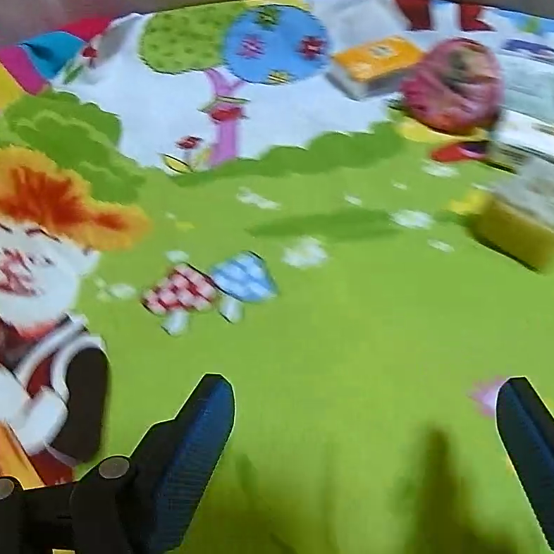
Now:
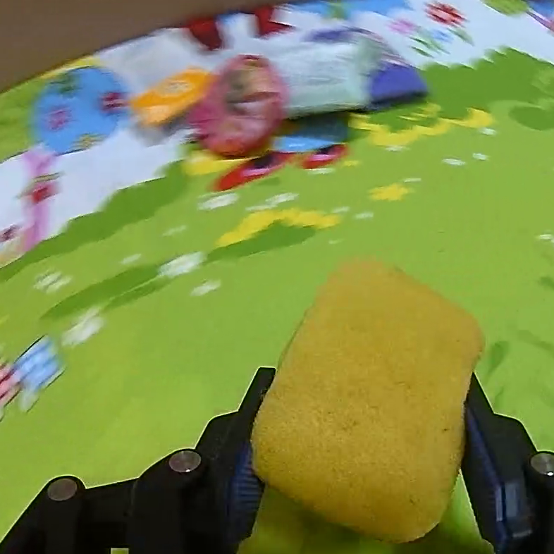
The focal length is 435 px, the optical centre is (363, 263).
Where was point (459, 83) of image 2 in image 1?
out of view
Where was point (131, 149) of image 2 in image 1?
[332, 97]
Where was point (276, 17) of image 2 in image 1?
[481, 16]
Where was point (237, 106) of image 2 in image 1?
[455, 84]
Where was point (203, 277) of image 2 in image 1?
[436, 236]
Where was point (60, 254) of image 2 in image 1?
[264, 177]
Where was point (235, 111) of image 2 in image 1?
[453, 89]
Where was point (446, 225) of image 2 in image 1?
out of view
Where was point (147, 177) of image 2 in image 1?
[358, 128]
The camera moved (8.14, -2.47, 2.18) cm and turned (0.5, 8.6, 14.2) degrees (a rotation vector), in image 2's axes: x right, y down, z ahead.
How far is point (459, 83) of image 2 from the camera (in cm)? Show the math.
In image 1: out of view, so can't triangulate
Estimated depth ~ 37.5 cm
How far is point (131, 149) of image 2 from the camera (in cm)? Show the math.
In image 1: (332, 97)
Lens distortion: too large to triangulate
Estimated depth ~ 31.4 cm
